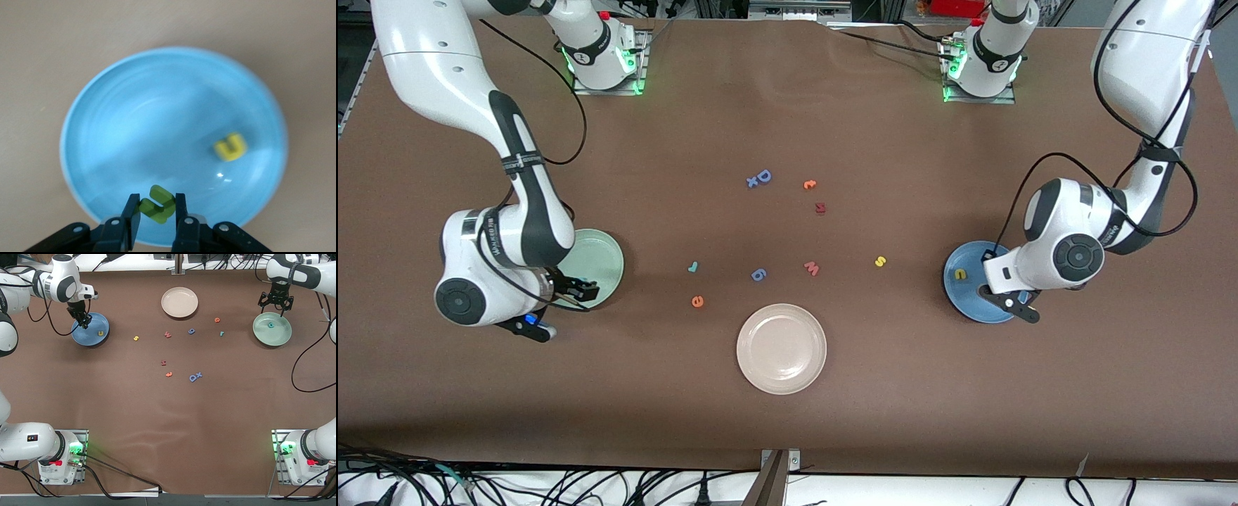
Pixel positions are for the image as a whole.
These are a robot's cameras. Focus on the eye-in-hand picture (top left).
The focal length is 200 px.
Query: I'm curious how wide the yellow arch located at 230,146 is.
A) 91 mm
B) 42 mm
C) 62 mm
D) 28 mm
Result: D)
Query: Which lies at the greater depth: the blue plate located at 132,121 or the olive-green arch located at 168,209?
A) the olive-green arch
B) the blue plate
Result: B)
